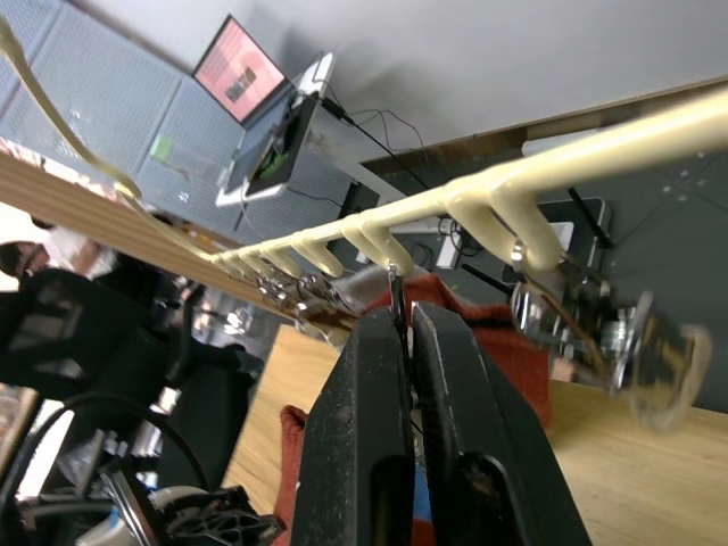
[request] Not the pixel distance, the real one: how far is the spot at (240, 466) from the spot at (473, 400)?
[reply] 69.9 centimetres
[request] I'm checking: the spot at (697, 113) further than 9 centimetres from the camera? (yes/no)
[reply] no
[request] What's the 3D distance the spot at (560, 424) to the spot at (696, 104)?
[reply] 32.4 centimetres
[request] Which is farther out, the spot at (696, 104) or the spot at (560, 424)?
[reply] the spot at (560, 424)
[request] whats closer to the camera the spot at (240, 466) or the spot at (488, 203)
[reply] the spot at (488, 203)
